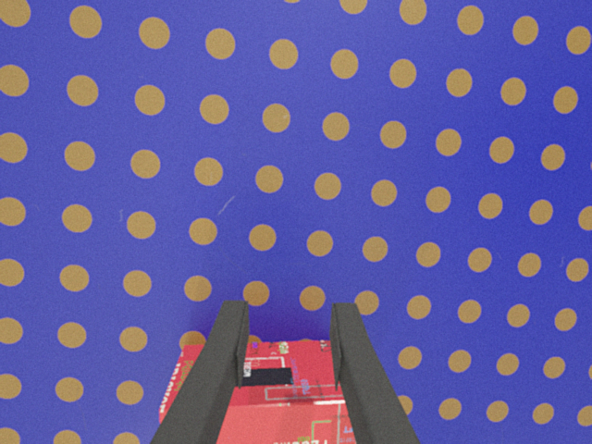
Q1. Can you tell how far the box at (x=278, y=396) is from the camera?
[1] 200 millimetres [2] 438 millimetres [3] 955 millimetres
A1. [1] 200 millimetres

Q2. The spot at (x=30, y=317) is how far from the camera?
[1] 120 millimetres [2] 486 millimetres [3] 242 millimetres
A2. [3] 242 millimetres

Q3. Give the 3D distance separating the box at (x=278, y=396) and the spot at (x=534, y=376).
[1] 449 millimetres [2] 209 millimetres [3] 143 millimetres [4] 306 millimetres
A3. [2] 209 millimetres

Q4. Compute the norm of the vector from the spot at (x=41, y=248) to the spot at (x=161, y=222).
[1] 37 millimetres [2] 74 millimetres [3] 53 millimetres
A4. [2] 74 millimetres

